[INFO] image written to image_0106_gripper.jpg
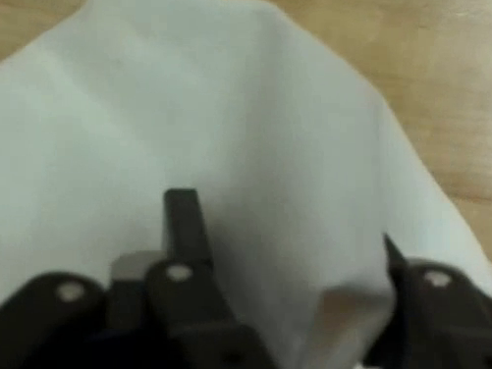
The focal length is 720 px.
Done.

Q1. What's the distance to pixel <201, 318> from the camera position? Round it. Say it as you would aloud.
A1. eleven centimetres

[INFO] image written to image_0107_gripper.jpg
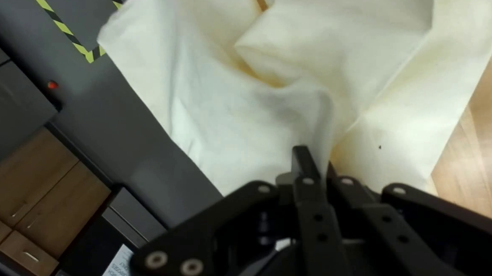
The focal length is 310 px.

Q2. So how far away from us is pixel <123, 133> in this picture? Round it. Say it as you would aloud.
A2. two hundred twenty-one centimetres

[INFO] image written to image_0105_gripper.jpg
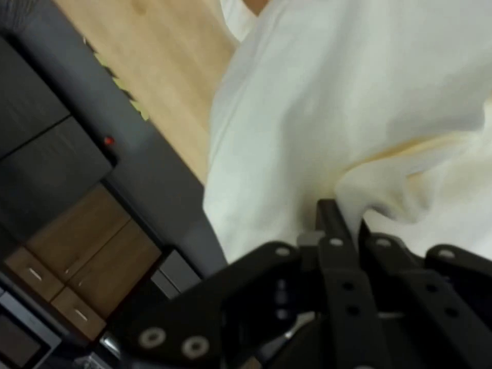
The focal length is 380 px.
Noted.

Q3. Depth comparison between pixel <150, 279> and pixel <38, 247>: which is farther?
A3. pixel <150, 279>

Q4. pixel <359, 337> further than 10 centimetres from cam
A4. no

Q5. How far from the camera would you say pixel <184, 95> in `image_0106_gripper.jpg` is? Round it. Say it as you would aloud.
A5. eighteen centimetres

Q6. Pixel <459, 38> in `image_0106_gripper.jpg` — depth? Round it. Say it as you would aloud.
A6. twenty-three centimetres

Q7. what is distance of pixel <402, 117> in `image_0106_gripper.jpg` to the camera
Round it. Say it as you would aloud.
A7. twenty-three centimetres

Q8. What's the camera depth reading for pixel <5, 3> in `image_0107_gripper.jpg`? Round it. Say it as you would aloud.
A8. one hundred seventy-three centimetres

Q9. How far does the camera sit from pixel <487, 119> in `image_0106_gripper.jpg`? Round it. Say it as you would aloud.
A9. twenty-three centimetres

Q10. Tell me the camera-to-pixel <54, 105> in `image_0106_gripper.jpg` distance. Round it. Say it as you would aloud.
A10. nineteen centimetres

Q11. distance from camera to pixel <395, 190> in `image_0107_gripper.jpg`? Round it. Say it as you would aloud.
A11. twelve centimetres

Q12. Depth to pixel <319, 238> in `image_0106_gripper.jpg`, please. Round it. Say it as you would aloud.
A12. fourteen centimetres

